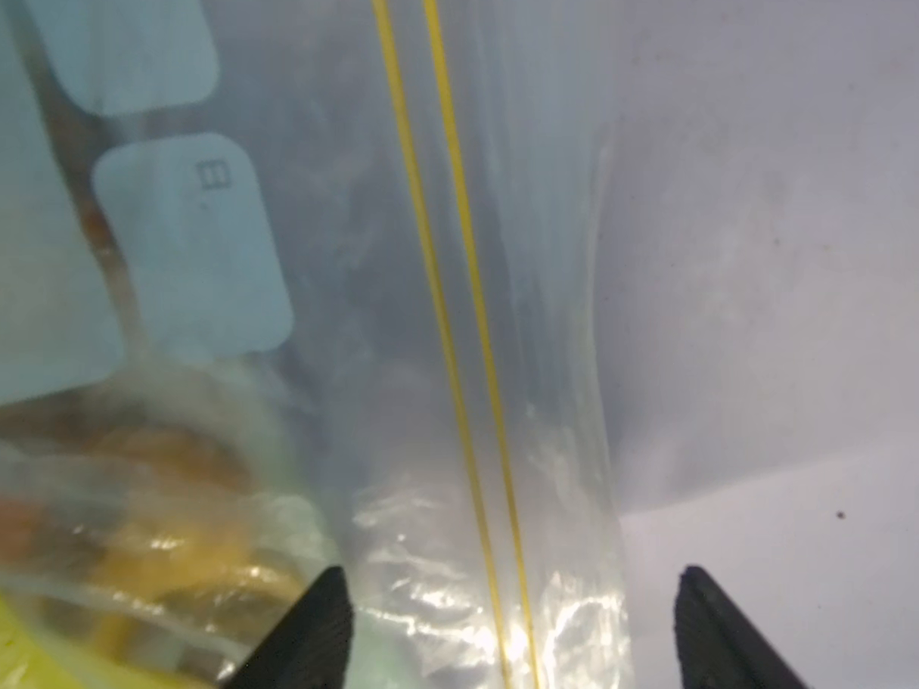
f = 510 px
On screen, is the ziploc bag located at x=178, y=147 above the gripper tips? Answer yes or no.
Yes.
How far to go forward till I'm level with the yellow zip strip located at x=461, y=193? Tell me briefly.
It's 2.1 cm.
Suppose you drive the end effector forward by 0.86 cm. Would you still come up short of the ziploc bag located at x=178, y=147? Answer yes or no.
Yes.
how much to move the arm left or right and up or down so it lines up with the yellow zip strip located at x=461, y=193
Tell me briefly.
The move is 0.7 cm left and 6.6 cm up.
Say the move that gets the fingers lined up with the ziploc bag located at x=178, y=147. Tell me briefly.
That's 5.1 cm left and 7.3 cm up.
